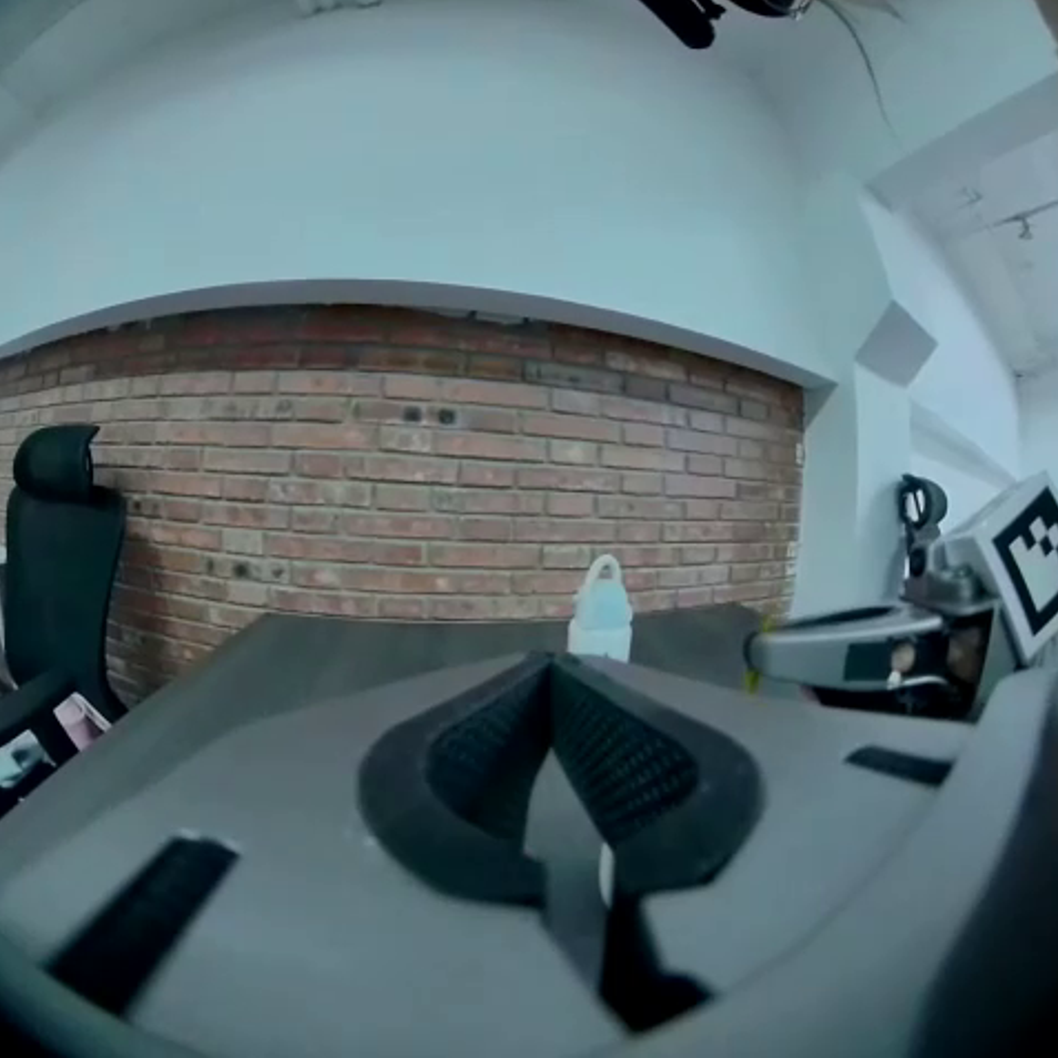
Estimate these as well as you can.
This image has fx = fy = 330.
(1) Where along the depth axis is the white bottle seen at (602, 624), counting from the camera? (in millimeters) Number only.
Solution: 409
